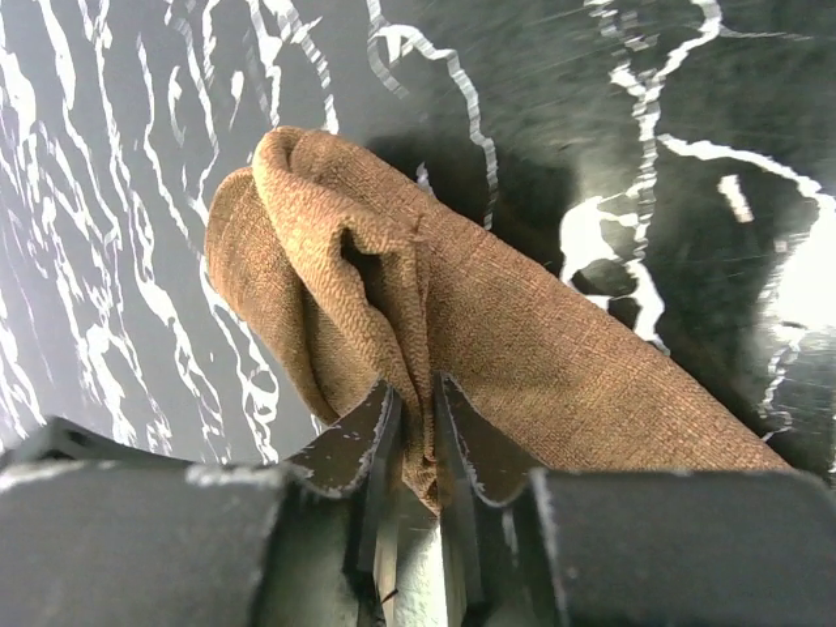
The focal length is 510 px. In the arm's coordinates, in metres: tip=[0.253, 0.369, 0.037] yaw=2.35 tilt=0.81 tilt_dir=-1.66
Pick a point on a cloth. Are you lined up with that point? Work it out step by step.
Cloth: at (358, 277)
Going straight down, the gripper lands at: (459, 360)
Error right in the picture ≈ -0.005 m
Error up in the picture ≈ 0.035 m
Picture right, in the arm's axes = (cos(yaw), sin(yaw)) = (cos(2.35), sin(2.35)) = (-0.703, 0.711)
Picture up, in the arm's axes = (-sin(yaw), cos(yaw)) = (-0.711, -0.703)
Move = error right × picture right + error up × picture up = -0.005 × (-0.703, 0.711) + 0.035 × (-0.711, -0.703) = (-0.021, -0.028) m
Goal = tip + move = (0.253, 0.369) + (-0.021, -0.028) = (0.232, 0.341) m
Distance to move = √((-0.021)² + (-0.028)²) = 0.035 m
Lined up (within 0.02 m)? 0.035 ≥ 0.02, so no
